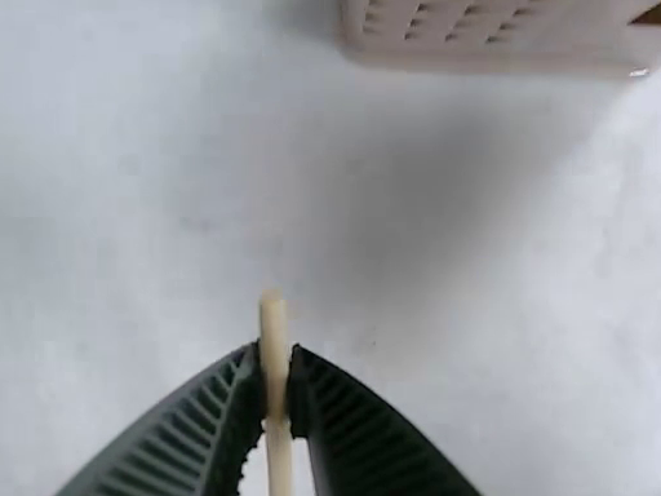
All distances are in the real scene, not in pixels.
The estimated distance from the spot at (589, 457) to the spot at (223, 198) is 20.4 centimetres.
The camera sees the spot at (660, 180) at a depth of 26.5 centimetres.
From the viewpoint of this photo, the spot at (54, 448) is 26.6 centimetres away.
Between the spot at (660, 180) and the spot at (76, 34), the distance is 26.4 centimetres.
